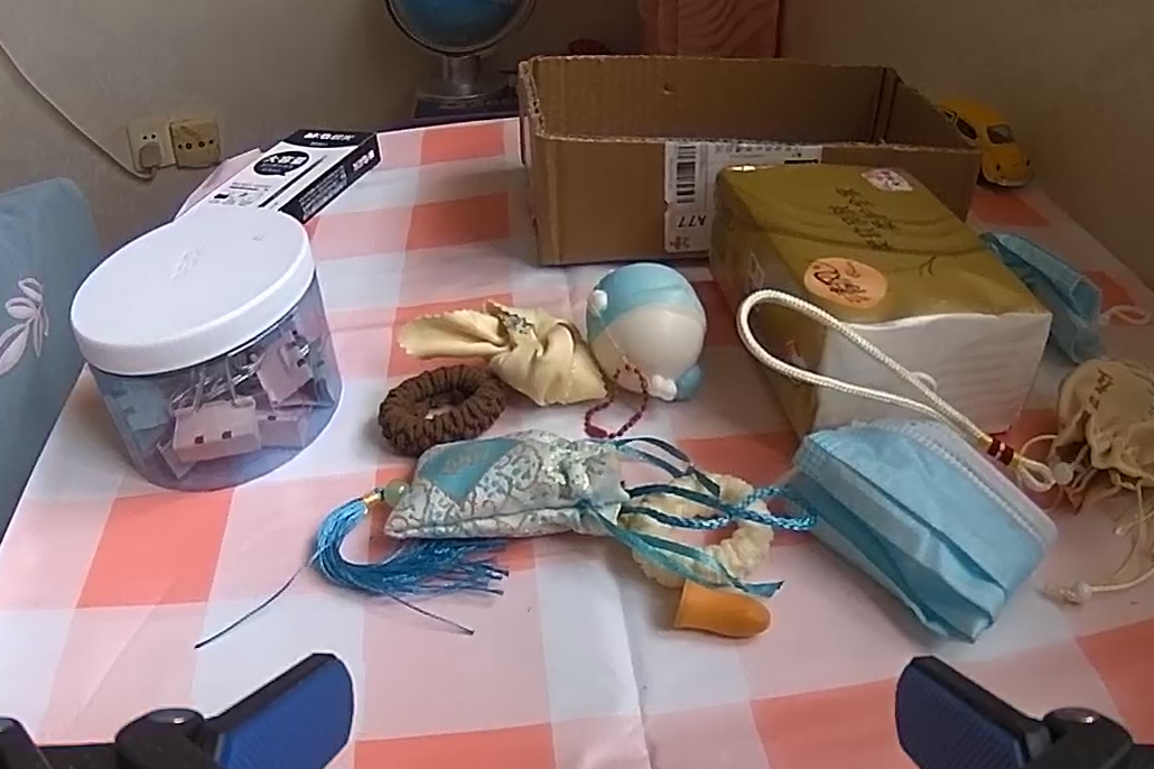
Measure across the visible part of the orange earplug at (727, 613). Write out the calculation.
Real size: about 2.8 cm
Endpoints: (676, 605), (770, 621)
Apparent size = sqrt((770 - 676)^2 + (621 - 605)^2) = 95 px
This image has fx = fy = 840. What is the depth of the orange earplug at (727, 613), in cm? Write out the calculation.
Depth = focal length * real size / apparent size = 840 * 2.8 / 95 = 24.8 cm
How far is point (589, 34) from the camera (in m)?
1.257
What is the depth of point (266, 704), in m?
0.109
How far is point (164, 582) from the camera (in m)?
0.257
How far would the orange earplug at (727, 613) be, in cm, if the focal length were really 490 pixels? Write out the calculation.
Depth = focal length * real size / apparent size = 490 * 2.8 / 95 = 14.4 cm
